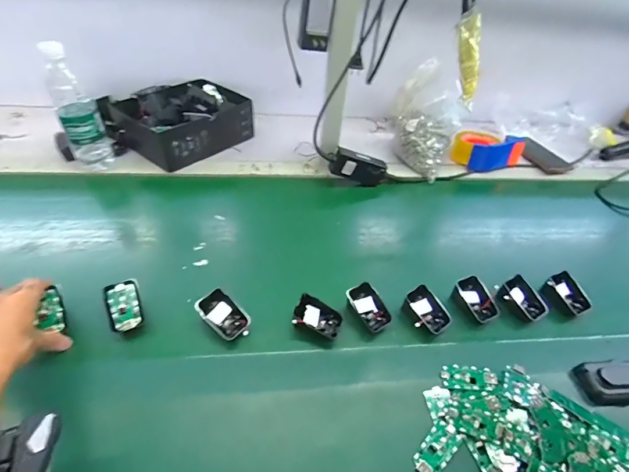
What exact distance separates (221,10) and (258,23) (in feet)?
0.33

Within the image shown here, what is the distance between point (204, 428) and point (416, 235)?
24.53 inches

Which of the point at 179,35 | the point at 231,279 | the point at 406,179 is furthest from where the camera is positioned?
the point at 179,35

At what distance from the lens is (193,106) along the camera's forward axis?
2.605 ft

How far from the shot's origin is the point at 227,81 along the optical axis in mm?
969

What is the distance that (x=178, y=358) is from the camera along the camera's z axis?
1.619ft

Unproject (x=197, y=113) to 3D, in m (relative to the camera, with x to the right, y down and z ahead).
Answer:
(-0.246, -0.259, 0.755)

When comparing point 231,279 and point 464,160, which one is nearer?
point 231,279

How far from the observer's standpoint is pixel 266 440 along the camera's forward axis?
483mm

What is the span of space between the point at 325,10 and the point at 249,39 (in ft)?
1.31

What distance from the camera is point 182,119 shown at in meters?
0.76

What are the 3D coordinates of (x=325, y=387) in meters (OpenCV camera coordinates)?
(0.016, 0.213, 0.502)

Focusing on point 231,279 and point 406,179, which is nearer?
point 231,279

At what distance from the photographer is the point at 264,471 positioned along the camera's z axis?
46.7 centimetres

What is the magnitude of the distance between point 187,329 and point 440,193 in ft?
2.01

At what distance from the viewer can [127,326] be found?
1.555 feet

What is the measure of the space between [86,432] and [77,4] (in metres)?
0.94

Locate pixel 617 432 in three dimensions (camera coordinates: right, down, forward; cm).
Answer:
(36.5, 23.7, 43.0)

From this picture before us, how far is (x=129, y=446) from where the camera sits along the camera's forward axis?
42.6 centimetres

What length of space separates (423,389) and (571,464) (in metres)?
0.17

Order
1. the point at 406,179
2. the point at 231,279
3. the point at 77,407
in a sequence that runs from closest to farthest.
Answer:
the point at 77,407
the point at 231,279
the point at 406,179

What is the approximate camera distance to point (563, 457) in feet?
1.30

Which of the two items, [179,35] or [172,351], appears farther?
[179,35]
